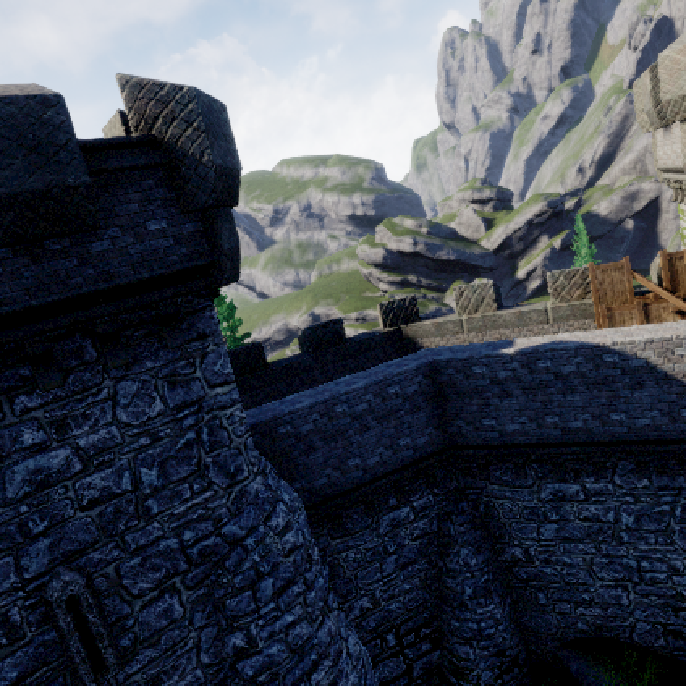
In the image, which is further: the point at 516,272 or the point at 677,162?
the point at 516,272

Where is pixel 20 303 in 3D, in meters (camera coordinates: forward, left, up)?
(7.23, 4.51, 0.55)

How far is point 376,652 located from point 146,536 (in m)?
9.41

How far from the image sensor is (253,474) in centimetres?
1019

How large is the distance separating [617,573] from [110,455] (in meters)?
13.6

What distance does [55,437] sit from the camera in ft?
26.4

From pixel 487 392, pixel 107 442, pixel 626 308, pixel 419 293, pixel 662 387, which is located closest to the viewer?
pixel 107 442

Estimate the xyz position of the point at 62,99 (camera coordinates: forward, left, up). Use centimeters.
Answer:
(697, 380, 329)

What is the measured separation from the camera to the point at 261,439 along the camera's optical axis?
12.4 meters

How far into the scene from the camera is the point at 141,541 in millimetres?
8921

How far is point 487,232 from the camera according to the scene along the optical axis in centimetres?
7318

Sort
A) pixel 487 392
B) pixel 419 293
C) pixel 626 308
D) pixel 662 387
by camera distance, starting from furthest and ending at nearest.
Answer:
pixel 419 293 → pixel 626 308 → pixel 487 392 → pixel 662 387

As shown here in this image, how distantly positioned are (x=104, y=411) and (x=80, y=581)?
2697mm

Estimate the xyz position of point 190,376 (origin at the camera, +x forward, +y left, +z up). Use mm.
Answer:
(9278, 2744, -594)

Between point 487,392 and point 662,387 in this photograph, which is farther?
point 487,392

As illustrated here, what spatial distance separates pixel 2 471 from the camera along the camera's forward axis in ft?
25.1

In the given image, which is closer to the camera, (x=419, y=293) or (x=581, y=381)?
(x=581, y=381)

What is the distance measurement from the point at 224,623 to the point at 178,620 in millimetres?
917

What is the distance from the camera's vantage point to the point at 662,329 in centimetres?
1209

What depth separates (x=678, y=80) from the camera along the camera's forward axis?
13.6 meters

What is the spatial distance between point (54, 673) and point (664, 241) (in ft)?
269

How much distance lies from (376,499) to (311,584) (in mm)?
3986

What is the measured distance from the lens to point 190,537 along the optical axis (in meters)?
9.45
